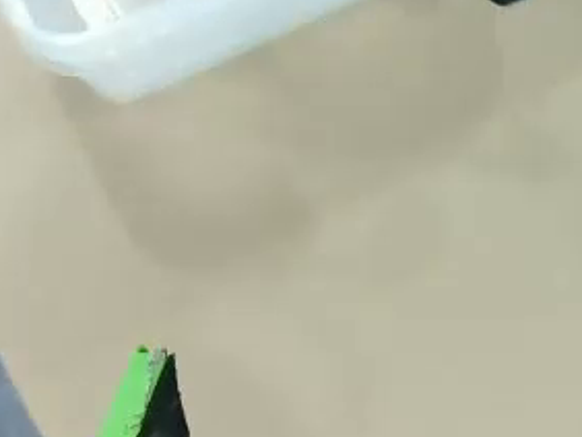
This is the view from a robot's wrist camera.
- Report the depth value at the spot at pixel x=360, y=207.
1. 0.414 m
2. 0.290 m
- 1. 0.414 m
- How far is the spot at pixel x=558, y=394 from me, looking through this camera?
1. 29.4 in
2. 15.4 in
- 2. 15.4 in
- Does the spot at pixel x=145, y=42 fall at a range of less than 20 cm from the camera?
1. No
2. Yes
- 1. No
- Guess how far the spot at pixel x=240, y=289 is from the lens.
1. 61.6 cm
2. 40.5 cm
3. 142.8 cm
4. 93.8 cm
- 2. 40.5 cm
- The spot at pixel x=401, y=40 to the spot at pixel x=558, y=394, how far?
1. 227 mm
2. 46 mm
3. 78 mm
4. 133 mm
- 1. 227 mm
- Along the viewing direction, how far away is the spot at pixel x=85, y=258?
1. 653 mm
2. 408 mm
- 2. 408 mm
